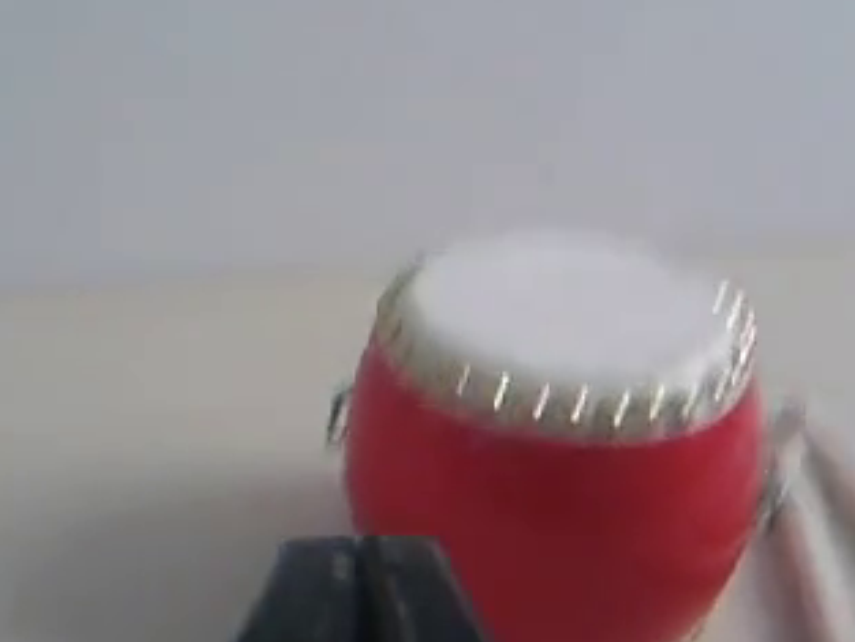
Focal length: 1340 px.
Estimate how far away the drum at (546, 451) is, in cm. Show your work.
Actual span ≈ 13.7 cm
Edges: (351, 386), (758, 521)
Span in pixels = √((758 - 351)² + (521 - 386)²) = 429 px
Distance = focal length · actual span / span in pixels = 1340 · 13.7 / 429 = 42.8 cm
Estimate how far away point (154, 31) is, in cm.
64.2
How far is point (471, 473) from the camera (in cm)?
40.0
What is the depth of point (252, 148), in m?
0.677
